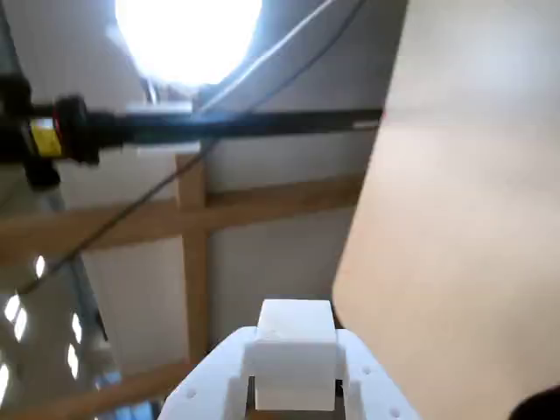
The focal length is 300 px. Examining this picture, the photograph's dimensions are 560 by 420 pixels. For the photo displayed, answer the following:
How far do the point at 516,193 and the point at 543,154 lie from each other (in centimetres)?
3.4

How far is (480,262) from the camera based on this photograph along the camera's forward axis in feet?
0.898

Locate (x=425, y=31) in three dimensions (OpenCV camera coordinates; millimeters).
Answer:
(165, -192, 293)

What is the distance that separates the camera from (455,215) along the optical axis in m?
0.290

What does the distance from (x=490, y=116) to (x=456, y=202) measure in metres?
0.077

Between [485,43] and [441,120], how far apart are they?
0.067m

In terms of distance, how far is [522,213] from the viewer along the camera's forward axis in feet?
0.785

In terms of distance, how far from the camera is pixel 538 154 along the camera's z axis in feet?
0.739

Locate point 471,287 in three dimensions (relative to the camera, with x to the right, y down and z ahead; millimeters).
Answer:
(201, 54, 284)

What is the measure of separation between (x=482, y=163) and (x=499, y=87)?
6.1cm

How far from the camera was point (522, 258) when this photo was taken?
0.797 ft

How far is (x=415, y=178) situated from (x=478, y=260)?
10.0 cm

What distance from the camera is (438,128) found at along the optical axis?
0.295 meters

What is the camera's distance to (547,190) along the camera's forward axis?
0.222 meters

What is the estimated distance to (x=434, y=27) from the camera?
0.932ft

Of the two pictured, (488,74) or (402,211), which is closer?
(488,74)

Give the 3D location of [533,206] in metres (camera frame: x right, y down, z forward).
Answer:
(0.214, -0.018, 0.232)

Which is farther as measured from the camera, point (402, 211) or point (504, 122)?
point (402, 211)

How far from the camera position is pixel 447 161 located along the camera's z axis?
0.954 feet
